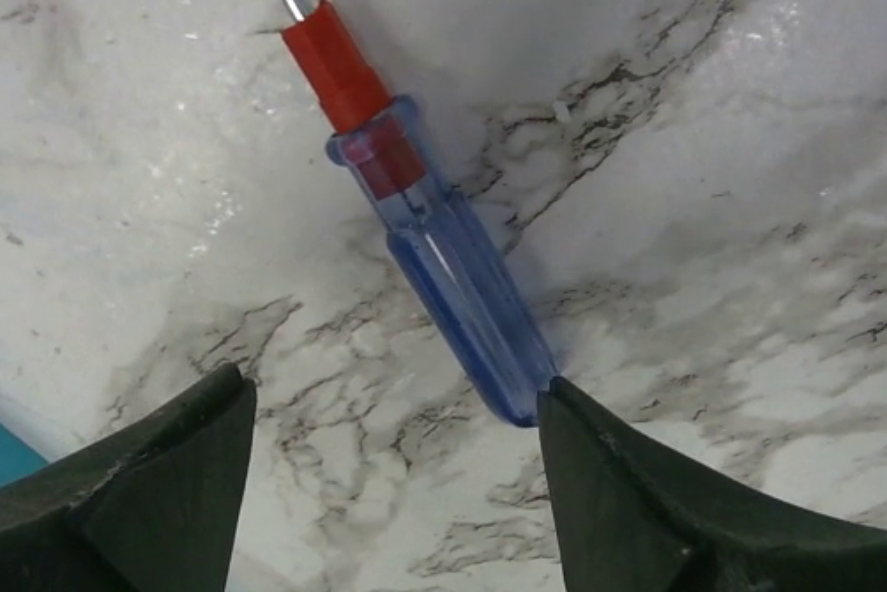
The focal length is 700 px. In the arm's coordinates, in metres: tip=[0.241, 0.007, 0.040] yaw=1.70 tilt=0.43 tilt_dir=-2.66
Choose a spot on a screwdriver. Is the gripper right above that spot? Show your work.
Screwdriver: at (453, 265)
Where the gripper would land: (415, 328)
Offset right in the picture ≈ 0.011 m
Offset up in the picture ≈ 0.024 m
Picture right, in the arm's axes = (cos(yaw), sin(yaw)) = (cos(1.70), sin(1.70)) = (-0.129, 0.992)
Picture up, in the arm's axes = (-sin(yaw), cos(yaw)) = (-0.992, -0.129)
Move = offset right × picture right + offset up × picture up = 0.011 × (-0.129, 0.992) + 0.024 × (-0.992, -0.129) = (-0.025, 0.008) m
New position = tip + move = (0.241, 0.007) + (-0.025, 0.008) = (0.216, 0.015) m
Length of the move = √((-0.025)² + 0.008²) = 0.026 m
Lined up (within 0.02 m)? 0.026 ≥ 0.02, so no
